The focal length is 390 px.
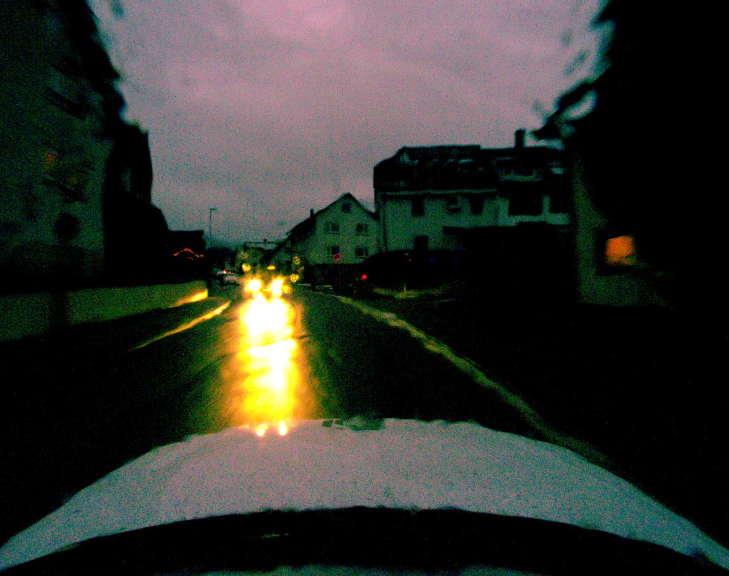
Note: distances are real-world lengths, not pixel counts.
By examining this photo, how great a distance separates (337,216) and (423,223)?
24.6 m

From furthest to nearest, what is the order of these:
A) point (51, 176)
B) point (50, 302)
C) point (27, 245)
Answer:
1. point (51, 176)
2. point (27, 245)
3. point (50, 302)

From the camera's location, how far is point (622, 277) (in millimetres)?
10404

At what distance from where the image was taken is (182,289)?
18.3 metres

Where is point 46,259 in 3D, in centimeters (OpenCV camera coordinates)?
(-1042, -93, 1233)

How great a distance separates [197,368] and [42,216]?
33.6 ft

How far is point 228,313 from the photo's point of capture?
15.1 m

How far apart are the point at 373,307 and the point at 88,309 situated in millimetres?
9863

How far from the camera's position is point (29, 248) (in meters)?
11.7

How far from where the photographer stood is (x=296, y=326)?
428 inches

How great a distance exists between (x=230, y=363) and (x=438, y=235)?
847 inches

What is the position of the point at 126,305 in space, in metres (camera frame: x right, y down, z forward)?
(-7.97, 0.59, 12.79)

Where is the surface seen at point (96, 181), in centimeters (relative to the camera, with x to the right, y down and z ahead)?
(-1027, -401, 1436)

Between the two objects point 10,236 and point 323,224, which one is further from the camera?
point 323,224

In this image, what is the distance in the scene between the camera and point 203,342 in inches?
341

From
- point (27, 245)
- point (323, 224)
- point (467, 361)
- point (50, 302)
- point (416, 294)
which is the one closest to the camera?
point (467, 361)

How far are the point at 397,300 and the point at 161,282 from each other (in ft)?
33.6

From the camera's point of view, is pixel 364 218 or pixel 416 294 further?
pixel 364 218

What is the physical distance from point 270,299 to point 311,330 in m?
16.4

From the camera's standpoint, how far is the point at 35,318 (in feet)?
28.5

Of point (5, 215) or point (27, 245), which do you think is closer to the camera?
point (5, 215)

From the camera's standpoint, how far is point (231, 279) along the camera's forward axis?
45473 millimetres

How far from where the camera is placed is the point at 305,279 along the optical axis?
158 feet
